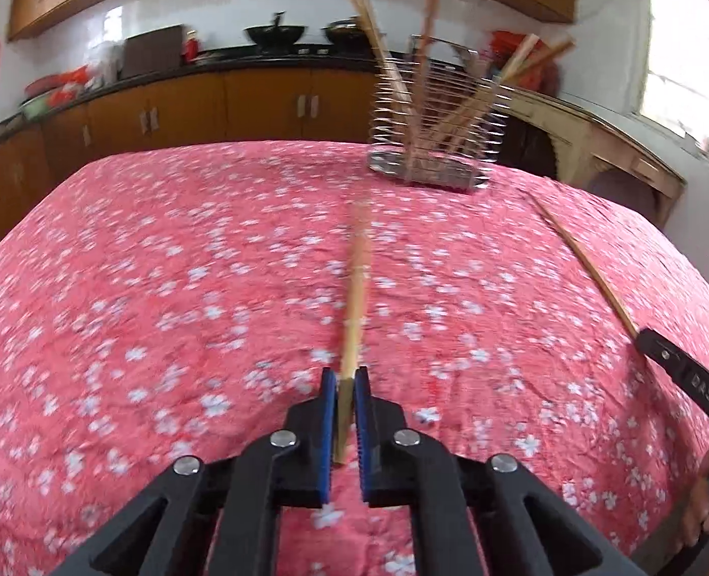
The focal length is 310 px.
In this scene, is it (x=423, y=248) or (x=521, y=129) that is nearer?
(x=423, y=248)

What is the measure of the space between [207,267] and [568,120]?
40.72 inches

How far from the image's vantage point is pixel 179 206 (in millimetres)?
236

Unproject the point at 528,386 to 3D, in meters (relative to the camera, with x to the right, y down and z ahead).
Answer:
(0.090, 0.050, 0.138)

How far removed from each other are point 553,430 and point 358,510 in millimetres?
101

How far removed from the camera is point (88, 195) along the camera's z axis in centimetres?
24.9

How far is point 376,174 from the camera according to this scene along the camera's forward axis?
32.6 centimetres

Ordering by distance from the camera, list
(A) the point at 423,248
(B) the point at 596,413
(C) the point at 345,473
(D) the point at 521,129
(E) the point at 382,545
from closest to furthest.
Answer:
(E) the point at 382,545
(C) the point at 345,473
(B) the point at 596,413
(A) the point at 423,248
(D) the point at 521,129

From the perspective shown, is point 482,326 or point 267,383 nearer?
point 267,383

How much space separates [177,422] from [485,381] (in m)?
0.140

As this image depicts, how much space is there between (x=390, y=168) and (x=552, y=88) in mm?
1972

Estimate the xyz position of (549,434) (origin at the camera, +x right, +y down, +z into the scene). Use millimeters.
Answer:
(95, 69, 117)

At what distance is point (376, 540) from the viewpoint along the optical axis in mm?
82

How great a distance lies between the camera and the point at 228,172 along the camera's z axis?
29.7cm

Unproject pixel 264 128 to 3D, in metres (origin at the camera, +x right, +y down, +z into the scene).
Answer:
(-0.402, -0.725, 1.249)

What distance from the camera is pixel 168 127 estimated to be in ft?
3.694

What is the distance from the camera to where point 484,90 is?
264 millimetres

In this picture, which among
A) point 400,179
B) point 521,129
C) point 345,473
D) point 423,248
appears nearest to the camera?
point 345,473

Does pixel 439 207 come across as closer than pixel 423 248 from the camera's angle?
No

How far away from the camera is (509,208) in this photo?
1.035 ft

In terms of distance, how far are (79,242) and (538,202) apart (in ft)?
1.673

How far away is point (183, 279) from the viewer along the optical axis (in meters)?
0.168

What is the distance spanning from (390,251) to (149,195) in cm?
23.6
